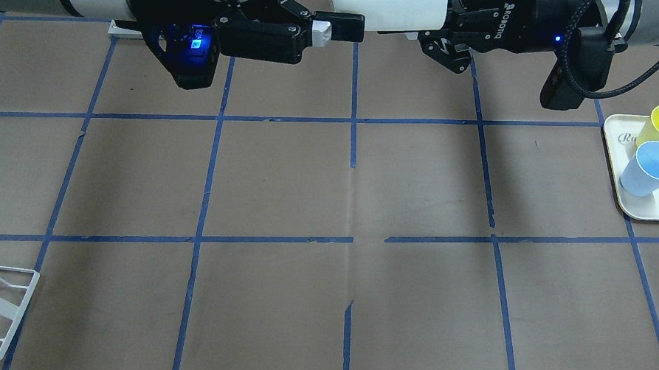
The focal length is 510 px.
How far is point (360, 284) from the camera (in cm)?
81.5
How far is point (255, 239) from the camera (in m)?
0.844
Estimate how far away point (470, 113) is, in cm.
98.9
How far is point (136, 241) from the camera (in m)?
0.833
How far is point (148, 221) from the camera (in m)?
0.853
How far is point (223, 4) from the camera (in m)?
0.377
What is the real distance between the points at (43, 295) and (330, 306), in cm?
43.6
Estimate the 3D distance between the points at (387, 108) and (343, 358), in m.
0.459
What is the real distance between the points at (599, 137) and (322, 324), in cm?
60.9
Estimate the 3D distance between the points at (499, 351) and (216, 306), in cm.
43.6
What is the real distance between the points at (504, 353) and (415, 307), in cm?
14.8
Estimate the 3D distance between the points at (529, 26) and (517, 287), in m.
0.502
